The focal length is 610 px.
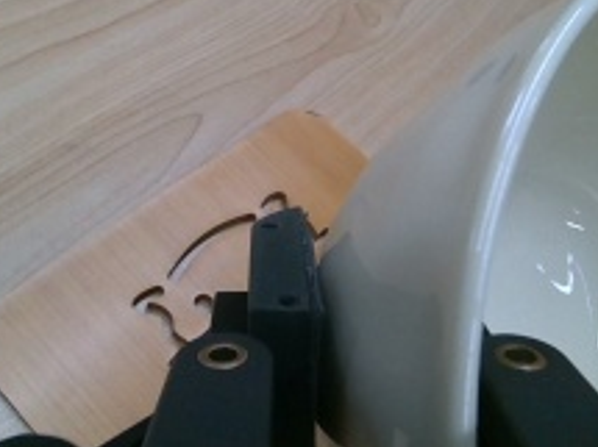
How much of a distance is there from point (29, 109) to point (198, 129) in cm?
5.5

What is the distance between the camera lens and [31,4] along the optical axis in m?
0.211

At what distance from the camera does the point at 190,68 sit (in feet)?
0.723

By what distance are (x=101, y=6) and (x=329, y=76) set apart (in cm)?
9.0

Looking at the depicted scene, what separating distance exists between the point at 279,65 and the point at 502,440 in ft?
0.639

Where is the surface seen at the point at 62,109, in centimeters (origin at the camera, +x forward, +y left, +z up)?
(19.4, 7.7, 3.7)

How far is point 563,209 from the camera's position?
175 mm

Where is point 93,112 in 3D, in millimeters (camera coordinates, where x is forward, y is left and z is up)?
(197, 68, 37)

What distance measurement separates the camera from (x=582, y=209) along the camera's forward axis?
0.577 feet

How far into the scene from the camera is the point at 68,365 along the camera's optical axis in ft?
0.501

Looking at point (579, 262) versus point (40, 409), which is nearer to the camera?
point (40, 409)

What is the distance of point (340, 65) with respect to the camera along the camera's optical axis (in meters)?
0.249

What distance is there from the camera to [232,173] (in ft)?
0.652

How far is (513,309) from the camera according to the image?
0.566 ft

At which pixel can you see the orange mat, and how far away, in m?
[109,340], 0.159 m

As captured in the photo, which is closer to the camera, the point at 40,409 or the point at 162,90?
the point at 40,409

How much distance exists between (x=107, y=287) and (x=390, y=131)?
127 mm

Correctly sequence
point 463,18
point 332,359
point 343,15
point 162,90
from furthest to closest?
1. point 463,18
2. point 343,15
3. point 162,90
4. point 332,359
